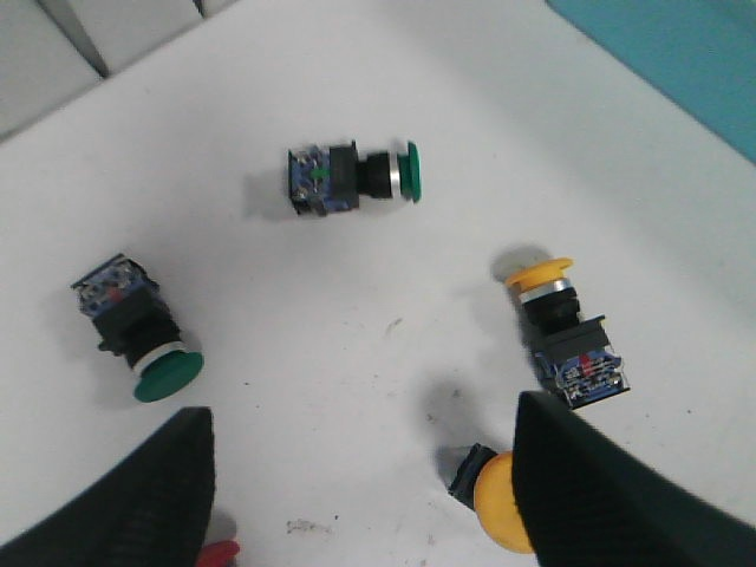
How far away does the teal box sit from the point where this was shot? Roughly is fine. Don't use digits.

Thirty-four centimetres

